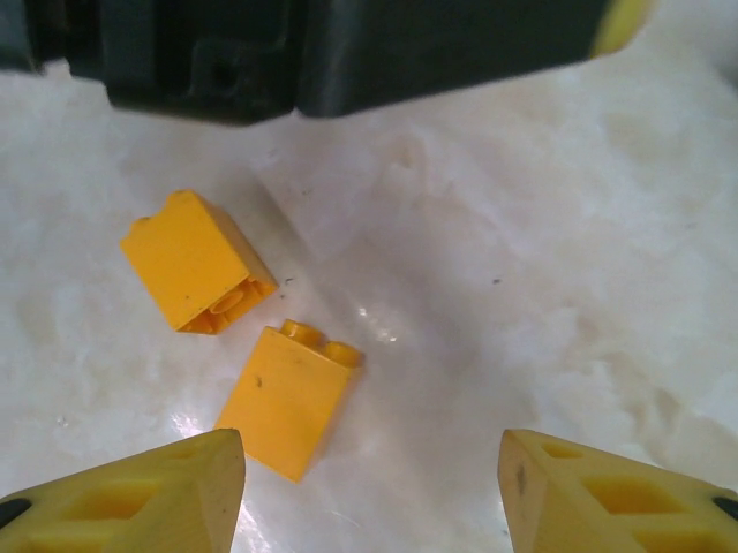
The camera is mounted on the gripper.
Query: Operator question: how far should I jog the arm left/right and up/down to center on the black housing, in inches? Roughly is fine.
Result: left 0 in and up 3 in
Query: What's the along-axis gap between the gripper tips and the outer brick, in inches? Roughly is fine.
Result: 3 in
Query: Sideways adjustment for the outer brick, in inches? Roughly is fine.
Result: left 2 in
